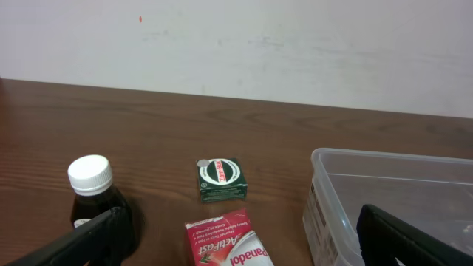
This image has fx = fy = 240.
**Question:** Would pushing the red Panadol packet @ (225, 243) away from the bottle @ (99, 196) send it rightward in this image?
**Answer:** yes

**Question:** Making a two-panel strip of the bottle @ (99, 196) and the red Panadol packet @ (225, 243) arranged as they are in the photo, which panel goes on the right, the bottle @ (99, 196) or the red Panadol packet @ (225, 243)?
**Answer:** the red Panadol packet

